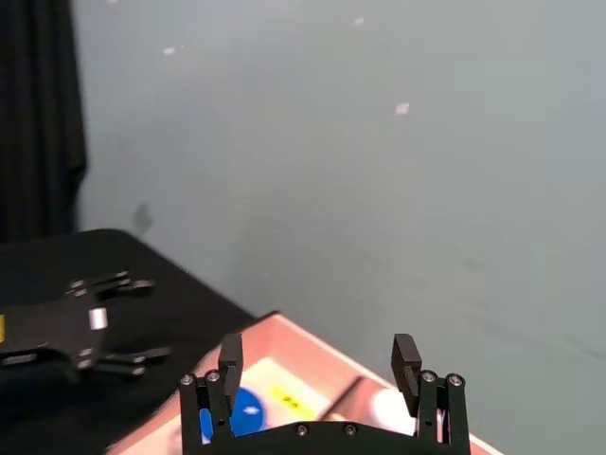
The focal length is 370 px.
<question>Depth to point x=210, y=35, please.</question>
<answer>56.8cm</answer>
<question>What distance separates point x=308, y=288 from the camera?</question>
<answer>54.6cm</answer>
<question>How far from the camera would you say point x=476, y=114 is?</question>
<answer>37.9cm</answer>
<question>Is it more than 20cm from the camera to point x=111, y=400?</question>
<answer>Yes</answer>
